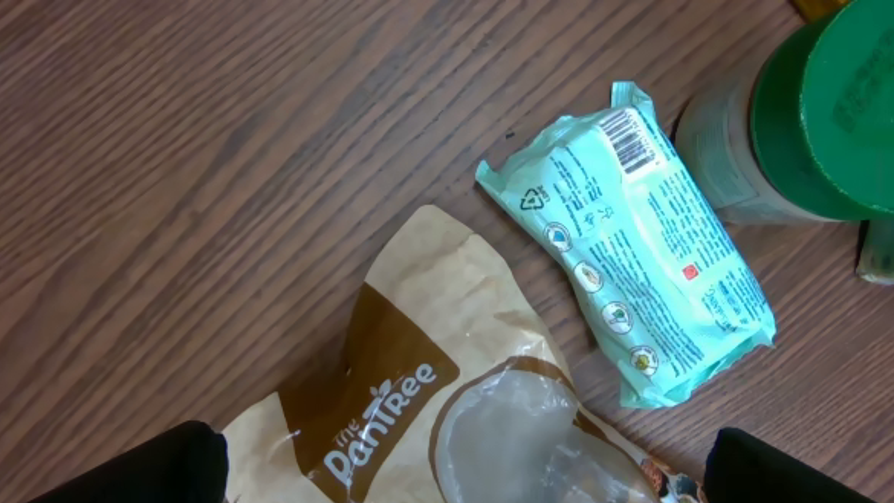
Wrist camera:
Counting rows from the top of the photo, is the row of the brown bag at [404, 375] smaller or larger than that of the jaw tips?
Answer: Smaller.
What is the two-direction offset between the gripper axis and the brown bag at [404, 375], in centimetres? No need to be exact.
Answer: Left 2 centimetres, down 4 centimetres.
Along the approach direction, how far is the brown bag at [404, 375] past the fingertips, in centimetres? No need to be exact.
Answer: Approximately 8 centimetres.
